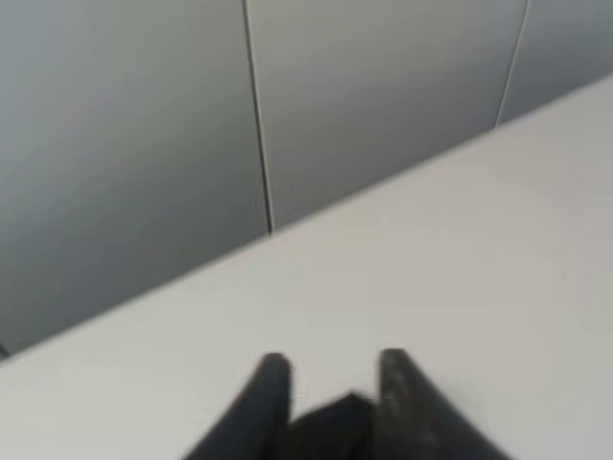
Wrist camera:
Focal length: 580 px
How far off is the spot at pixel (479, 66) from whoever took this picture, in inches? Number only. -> 33.6
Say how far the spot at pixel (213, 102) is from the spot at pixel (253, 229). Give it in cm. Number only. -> 24.6
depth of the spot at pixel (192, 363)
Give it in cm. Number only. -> 57.8
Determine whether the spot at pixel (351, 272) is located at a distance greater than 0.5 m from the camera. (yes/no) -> Yes.
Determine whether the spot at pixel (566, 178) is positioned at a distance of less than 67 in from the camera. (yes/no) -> Yes.
